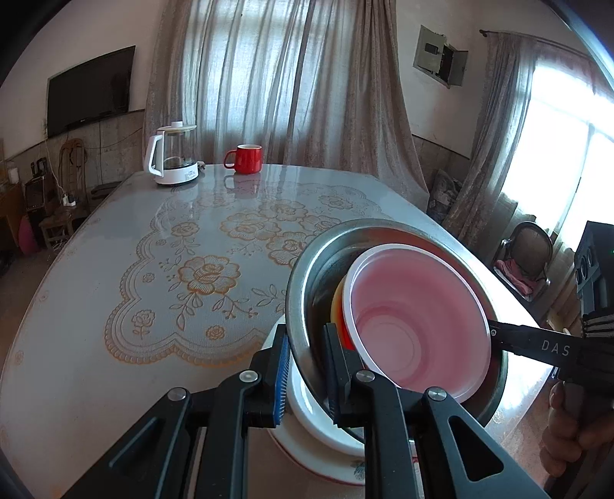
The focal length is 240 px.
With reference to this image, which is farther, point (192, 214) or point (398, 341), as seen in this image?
point (192, 214)

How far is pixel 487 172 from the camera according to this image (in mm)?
1666

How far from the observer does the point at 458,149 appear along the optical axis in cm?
211.1

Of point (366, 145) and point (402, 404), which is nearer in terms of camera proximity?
point (402, 404)

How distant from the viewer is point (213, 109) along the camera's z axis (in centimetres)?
136.8

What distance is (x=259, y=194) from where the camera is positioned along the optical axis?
22.37 inches

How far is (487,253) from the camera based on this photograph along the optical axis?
6.234 ft

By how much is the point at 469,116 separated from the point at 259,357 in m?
3.115

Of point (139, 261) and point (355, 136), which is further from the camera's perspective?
point (355, 136)

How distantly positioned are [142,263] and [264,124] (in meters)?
1.681

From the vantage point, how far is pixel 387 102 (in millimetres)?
1486

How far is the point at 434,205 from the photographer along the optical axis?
2.337m

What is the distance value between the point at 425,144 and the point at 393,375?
276.8cm

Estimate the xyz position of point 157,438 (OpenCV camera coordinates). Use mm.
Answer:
(-45, 53, 47)

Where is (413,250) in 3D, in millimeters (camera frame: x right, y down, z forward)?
(86, -14, 172)

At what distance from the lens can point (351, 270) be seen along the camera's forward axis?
14.8cm

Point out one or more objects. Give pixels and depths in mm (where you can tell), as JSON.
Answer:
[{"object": "glass kettle", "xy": [172, 153]}, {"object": "nested white-rimmed pink bowl", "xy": [415, 326], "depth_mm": 175}, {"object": "red mug", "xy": [245, 158], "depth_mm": 655}, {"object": "black speaker", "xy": [594, 264]}, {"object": "round table", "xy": [114, 307], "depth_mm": 231}, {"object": "steel bowl", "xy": [307, 291], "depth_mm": 137}]

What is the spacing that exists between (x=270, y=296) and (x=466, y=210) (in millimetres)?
2491
